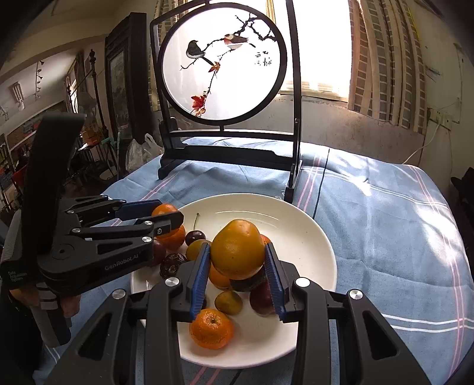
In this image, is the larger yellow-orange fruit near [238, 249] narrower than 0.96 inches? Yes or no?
No

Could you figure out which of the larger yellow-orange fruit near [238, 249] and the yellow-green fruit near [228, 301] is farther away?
The yellow-green fruit is further.

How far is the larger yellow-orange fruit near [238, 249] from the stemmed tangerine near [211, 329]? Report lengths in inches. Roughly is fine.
That's roughly 4 inches.

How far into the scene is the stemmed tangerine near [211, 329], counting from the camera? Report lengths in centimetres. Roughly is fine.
Estimated at 13 centimetres.

